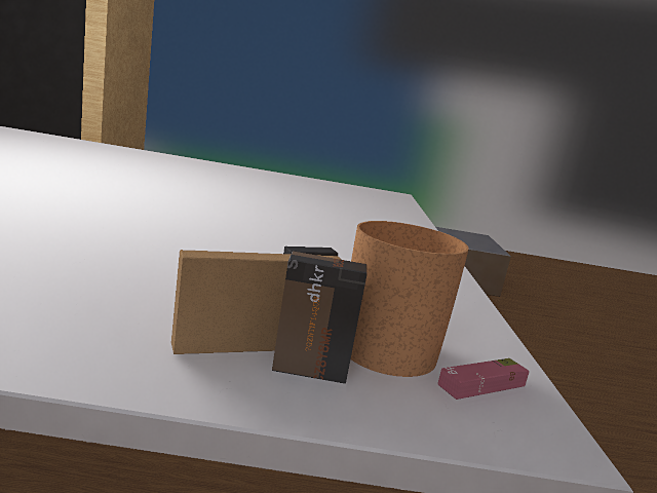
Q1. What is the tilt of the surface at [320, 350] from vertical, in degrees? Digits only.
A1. 0

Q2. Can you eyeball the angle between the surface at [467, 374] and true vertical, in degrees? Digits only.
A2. 90

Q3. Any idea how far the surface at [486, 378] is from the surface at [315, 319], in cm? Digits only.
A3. 15.6

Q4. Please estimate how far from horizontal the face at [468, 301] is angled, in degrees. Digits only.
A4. 0

